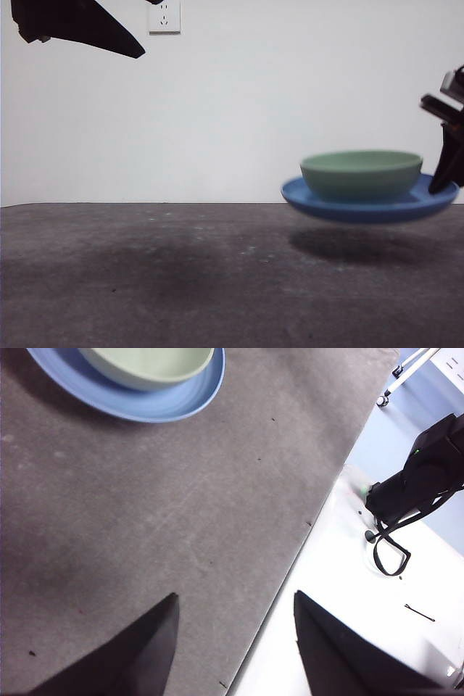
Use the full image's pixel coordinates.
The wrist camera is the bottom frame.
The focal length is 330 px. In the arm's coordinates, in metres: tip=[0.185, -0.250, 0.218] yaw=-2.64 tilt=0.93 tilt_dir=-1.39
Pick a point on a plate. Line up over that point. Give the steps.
Plate: at (167, 402)
Going straight down, the gripper lands at: (149, 661)
Gap right in the picture ≈ -0.018 m, ignoring height (the point only appears right of the landing spot because of the viewpoint)
Gap up in the picture ≈ 0.284 m
Picture right, in the arm's axes = (cos(yaw), sin(yaw)) = (cos(-2.64), sin(-2.64)) = (-0.877, -0.481)
Picture up, in the arm's axes = (-sin(yaw), cos(yaw)) = (0.481, -0.877)
Move = gap right × picture right + gap up × picture up = -0.018 × (-0.877, -0.481) + 0.284 × (0.481, -0.877) = (0.152, -0.240) m
Target = tip + move = (0.185, -0.250) + (0.152, -0.240) = (0.337, -0.490) m
Length of the move = √(0.152² + (-0.240)²) = 0.284 m
Lined up before moving (within 0.02 m)? 0.284 ≥ 0.02, so no
